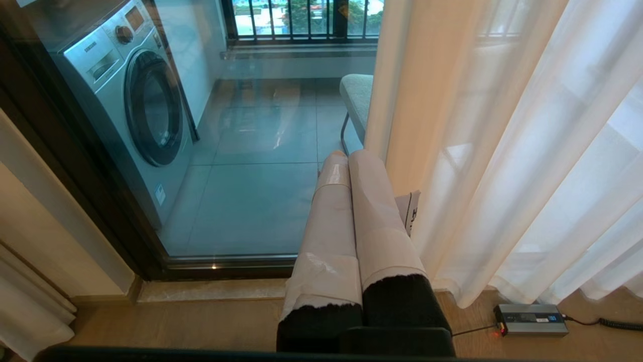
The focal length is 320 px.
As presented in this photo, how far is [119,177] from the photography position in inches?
37.35

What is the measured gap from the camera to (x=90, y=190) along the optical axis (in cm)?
92.5

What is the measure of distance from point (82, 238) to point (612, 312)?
1.882m

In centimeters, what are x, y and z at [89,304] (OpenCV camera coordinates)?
(-89.3, 45.3, 123.5)

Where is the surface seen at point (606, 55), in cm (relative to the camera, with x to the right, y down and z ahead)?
(50.0, -23.0, 56.7)

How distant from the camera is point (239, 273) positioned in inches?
51.21

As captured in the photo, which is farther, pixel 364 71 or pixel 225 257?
pixel 225 257

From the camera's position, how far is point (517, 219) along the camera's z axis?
0.866 metres

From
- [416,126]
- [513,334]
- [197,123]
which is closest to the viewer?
[416,126]

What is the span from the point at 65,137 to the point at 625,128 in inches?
50.76

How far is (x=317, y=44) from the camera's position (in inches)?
26.77

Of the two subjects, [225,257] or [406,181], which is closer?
[406,181]

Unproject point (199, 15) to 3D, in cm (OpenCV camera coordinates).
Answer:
(-24.5, -33.8, 64.0)

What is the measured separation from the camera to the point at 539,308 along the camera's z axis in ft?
3.948

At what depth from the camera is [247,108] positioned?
0.795 metres

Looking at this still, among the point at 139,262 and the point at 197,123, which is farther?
the point at 139,262

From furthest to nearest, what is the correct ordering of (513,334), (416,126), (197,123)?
(513,334)
(197,123)
(416,126)

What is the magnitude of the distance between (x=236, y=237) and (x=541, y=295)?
116.6 cm

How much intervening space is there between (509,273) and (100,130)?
4.618 ft

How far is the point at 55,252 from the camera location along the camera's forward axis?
3.297 feet

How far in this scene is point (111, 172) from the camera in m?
0.924

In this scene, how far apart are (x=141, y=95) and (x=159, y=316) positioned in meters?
0.856

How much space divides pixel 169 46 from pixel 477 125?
654 mm
